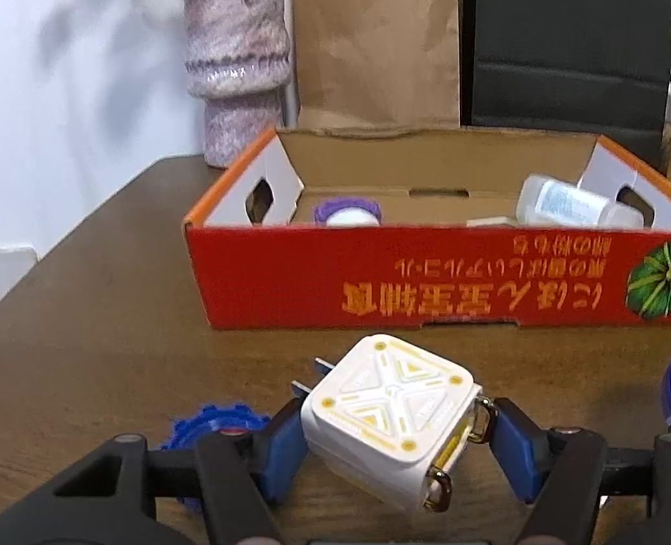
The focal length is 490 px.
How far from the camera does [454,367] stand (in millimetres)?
140

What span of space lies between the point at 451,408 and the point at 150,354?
216mm

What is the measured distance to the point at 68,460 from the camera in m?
0.21

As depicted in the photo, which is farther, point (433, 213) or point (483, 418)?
point (433, 213)

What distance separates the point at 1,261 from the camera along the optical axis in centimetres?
84.8

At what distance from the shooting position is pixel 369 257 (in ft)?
0.86

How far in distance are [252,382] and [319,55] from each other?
1.516 ft

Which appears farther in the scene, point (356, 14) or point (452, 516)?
point (356, 14)

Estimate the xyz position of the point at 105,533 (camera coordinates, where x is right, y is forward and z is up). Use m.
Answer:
(-0.036, 0.059, -0.038)

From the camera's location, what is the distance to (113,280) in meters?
0.37

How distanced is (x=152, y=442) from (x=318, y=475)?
0.09 metres

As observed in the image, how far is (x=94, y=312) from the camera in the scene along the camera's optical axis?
13.00 inches

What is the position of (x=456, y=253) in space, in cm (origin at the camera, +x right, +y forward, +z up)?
(6.5, 25.5, 1.1)

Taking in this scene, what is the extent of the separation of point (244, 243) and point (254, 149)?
0.521ft

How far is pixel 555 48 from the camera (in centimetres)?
47.9

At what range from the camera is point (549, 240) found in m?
0.24

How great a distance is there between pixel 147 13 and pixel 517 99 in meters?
0.54

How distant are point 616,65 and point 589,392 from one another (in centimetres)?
44.5

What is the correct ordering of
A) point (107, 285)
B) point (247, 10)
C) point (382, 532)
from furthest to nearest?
point (247, 10) → point (107, 285) → point (382, 532)

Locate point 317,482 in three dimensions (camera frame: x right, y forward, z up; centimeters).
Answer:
(-1.0, 19.8, -9.1)

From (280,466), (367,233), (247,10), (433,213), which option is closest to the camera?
(280,466)

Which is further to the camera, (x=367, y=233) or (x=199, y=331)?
(x=199, y=331)

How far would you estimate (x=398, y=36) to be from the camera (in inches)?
21.16
